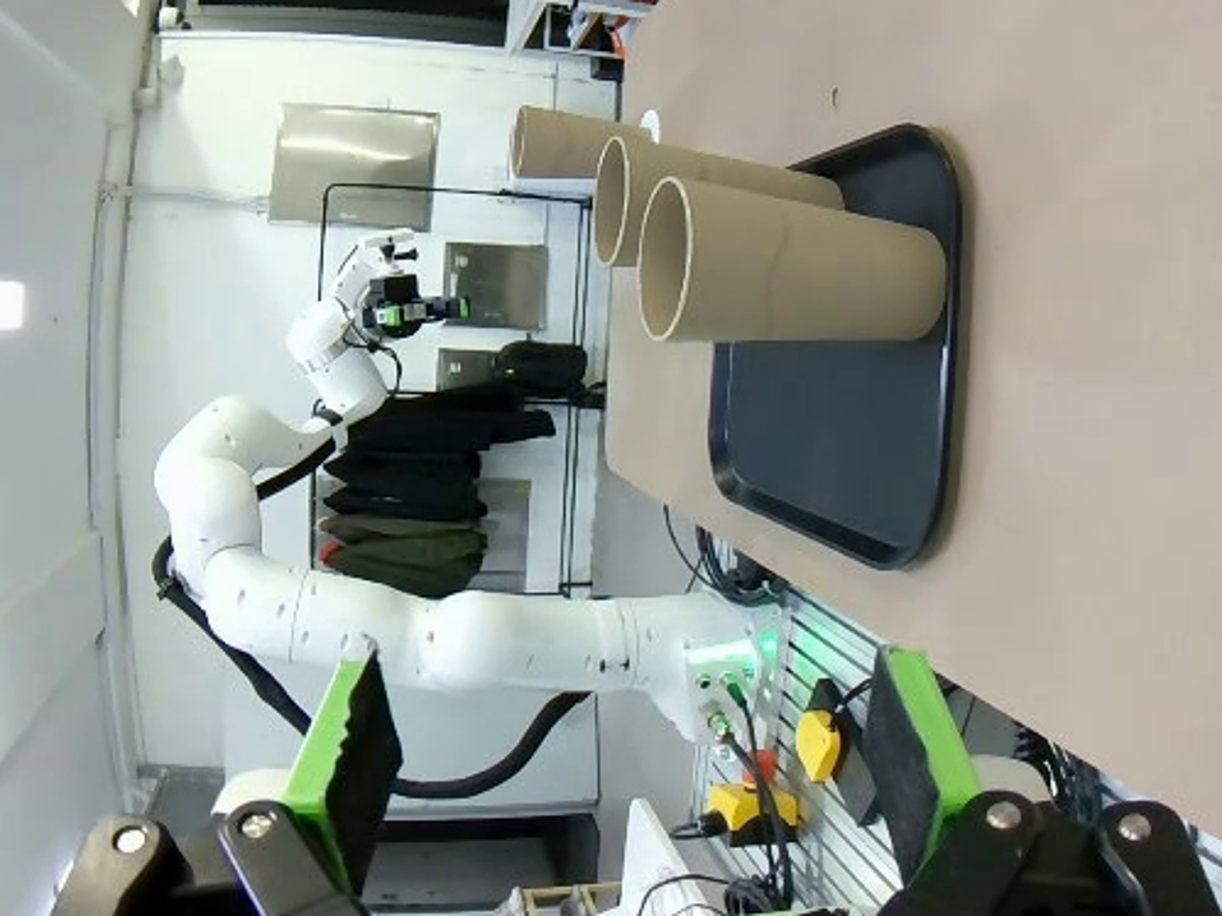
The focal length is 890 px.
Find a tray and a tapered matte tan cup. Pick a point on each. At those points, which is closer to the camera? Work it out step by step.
Tray: at (828, 429), depth ≈ 60.1 cm
Tapered matte tan cup: at (740, 265), depth ≈ 42.1 cm
Depths: 42.1 < 60.1
Closer: tapered matte tan cup
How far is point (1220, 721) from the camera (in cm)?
27.4
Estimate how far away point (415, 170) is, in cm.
406.6
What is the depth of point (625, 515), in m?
4.058
